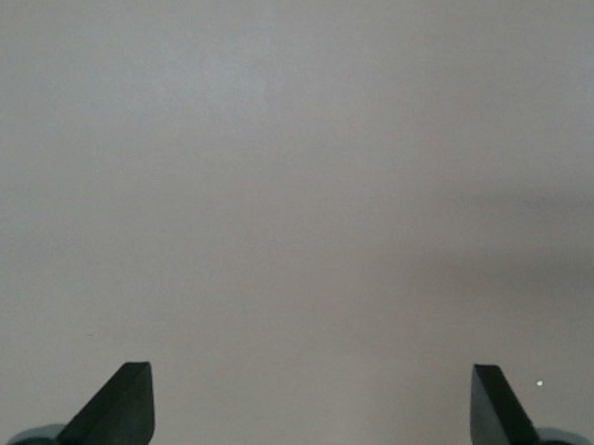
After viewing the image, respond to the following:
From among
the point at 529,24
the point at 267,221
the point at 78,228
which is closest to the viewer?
the point at 529,24

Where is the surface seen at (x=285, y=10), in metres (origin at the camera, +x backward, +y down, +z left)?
(-0.625, -0.249, 0.014)

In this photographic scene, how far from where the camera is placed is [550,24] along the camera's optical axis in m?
0.58

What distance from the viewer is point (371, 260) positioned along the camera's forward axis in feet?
2.17

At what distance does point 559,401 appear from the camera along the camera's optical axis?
65.2 cm

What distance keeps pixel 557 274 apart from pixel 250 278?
0.38 metres

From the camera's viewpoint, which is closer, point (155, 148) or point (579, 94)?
point (579, 94)

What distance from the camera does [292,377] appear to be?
2.319 feet

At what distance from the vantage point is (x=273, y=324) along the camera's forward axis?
69.8 cm

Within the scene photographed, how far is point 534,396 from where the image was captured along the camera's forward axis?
657 mm

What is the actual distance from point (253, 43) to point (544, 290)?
45.8cm

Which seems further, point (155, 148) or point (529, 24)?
point (155, 148)

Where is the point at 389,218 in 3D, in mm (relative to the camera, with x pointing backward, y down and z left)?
(-648, -5, -113)

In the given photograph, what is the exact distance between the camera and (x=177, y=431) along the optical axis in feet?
2.46

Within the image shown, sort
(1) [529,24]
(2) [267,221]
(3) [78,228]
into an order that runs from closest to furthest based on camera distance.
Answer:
(1) [529,24]
(2) [267,221]
(3) [78,228]

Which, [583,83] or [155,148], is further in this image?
[155,148]

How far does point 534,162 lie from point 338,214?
0.24 meters

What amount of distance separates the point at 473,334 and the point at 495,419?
567 millimetres

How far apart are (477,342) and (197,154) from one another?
416mm

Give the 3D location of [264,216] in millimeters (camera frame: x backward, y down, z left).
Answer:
(-675, -7, 39)

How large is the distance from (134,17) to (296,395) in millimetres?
512

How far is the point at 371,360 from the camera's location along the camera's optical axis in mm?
685

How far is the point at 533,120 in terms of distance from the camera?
1.963ft
